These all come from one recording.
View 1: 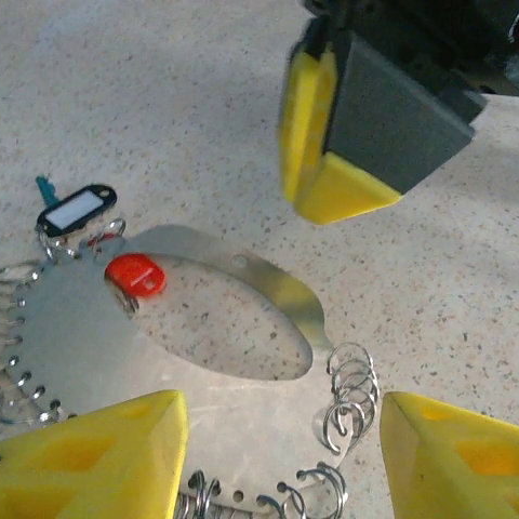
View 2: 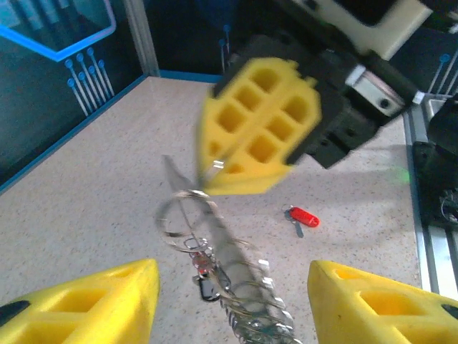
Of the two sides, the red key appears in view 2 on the right.
